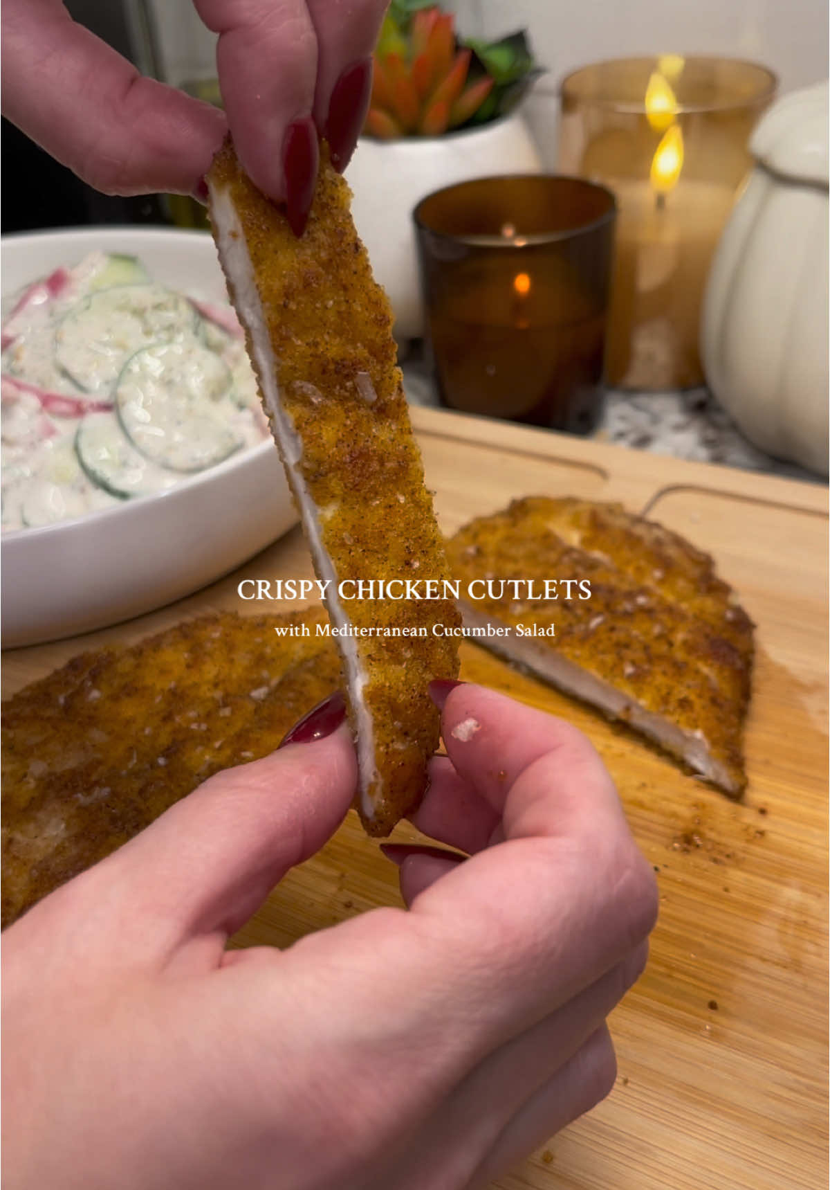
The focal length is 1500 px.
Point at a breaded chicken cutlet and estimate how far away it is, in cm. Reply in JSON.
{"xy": [346, 464], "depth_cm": 30.1}
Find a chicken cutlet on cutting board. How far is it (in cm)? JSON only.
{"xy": [622, 625], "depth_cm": 38.6}
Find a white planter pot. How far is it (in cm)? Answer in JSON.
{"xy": [413, 181], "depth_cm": 48.2}
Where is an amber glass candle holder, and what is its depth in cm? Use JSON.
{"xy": [662, 193], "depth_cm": 47.7}
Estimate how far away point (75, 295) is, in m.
0.44
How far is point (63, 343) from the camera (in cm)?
42.0
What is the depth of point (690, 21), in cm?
50.4
